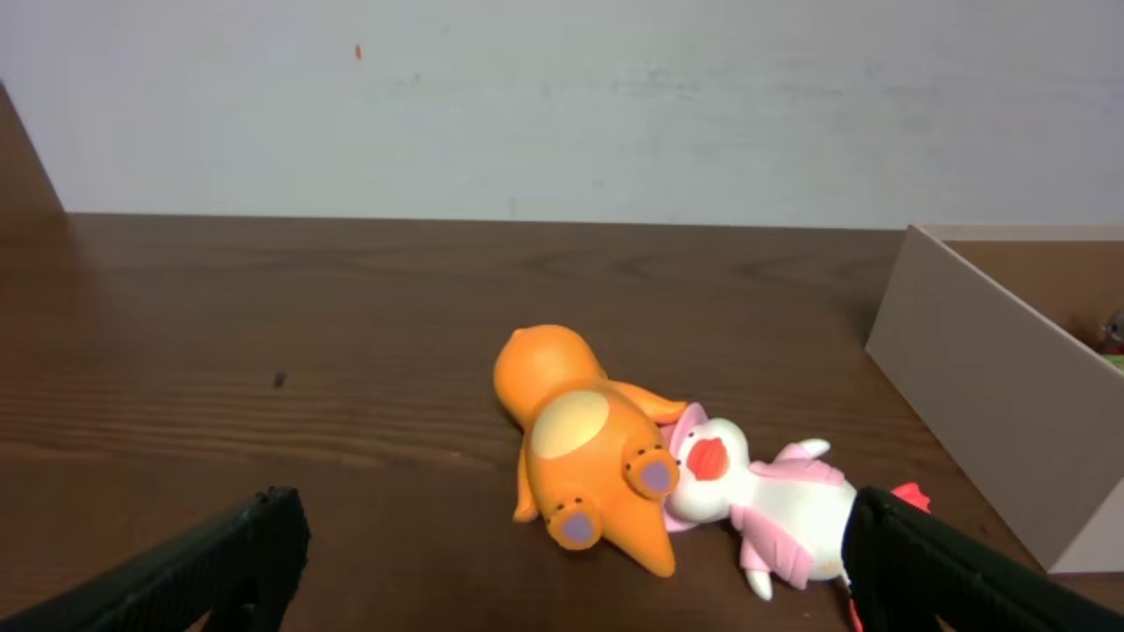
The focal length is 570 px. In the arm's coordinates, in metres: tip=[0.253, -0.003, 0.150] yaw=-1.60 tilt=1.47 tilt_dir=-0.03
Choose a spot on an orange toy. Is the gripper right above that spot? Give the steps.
Orange toy: pixel (599, 473)
Where the gripper would land: below the image
Gap right in the image ≈ 0.017 m
Gap up in the image ≈ 0.109 m
Image right, in the arm's axes = (cos(yaw), sin(yaw)) = (cos(-1.60), sin(-1.60)) = (-0.029, -1.000)
Image up, in the arm's axes = (-sin(yaw), cos(yaw)) = (1.000, -0.029)
Move = gap right × image right + gap up × image up = 0.017 × (-0.029, -1.000) + 0.109 × (1.000, -0.029) = (0.109, -0.020) m
Target = tip + move = (0.253, -0.003) + (0.109, -0.020) = (0.362, -0.023) m
Distance to move = √(0.109² + (-0.020)²) = 0.111 m
Lined up (within 0.02 m)? 0.111 ≥ 0.02, so no
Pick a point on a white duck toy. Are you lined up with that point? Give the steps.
White duck toy: pixel (785, 499)
Where the gripper would land: below the image
Gap right in the image ≈ 0.102 m
Gap up in the image ≈ 0.112 m
Image right, in the arm's axes = (cos(yaw), sin(yaw)) = (cos(-1.60), sin(-1.60)) = (-0.029, -1.000)
Image up, in the arm's axes = (-sin(yaw), cos(yaw)) = (1.000, -0.029)
Move = gap right × image right + gap up × image up = 0.102 × (-0.029, -1.000) + 0.112 × (1.000, -0.029) = (0.109, -0.105) m
Target = tip + move = (0.253, -0.003) + (0.109, -0.105) = (0.362, -0.108) m
Distance to move = √(0.109² + (-0.105)²) = 0.151 m
Lined up (within 0.02 m)? 0.151 ≥ 0.02, so no
